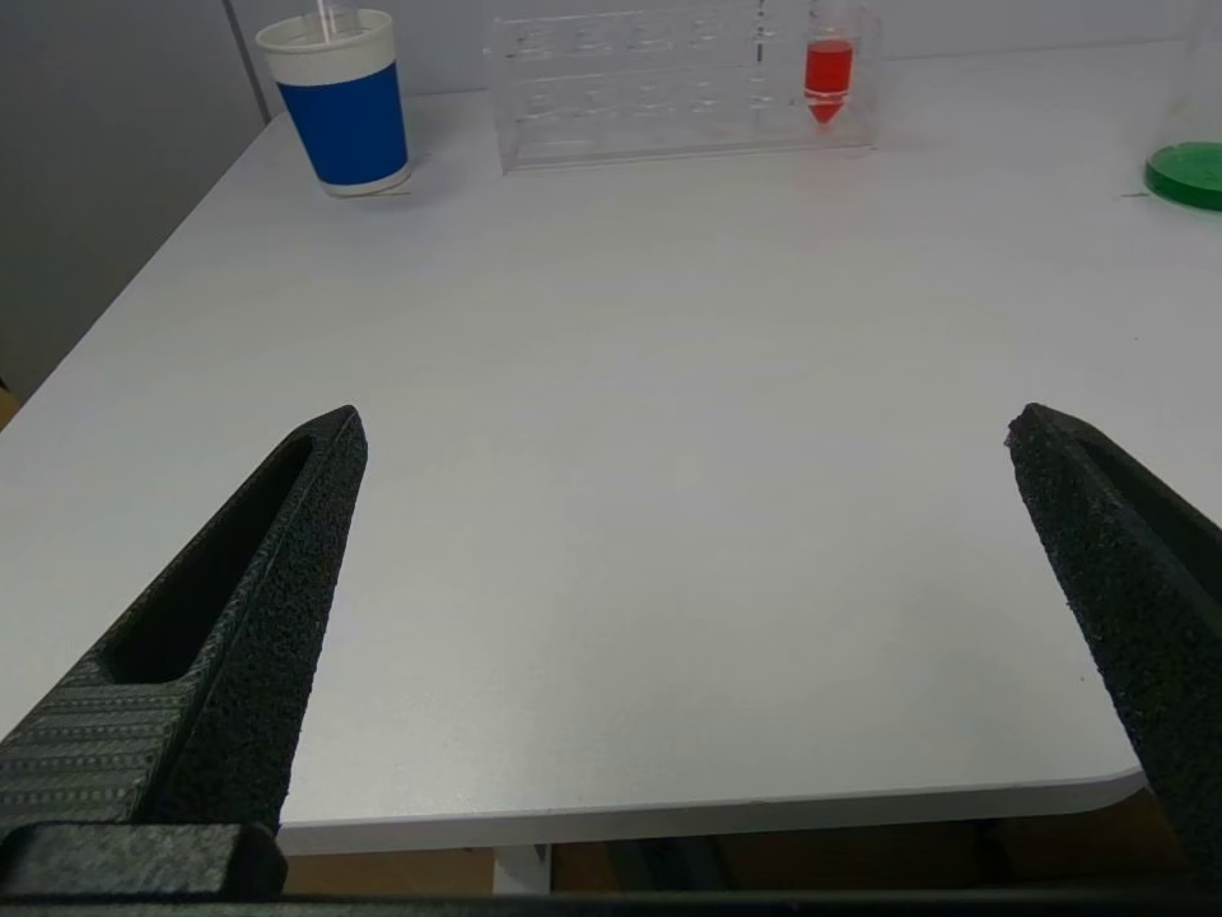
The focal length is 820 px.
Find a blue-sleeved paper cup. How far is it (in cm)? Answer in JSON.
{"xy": [332, 59], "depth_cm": 46.3}
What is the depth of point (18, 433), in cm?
35.7
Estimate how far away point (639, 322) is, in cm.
38.7
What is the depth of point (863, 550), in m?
0.27
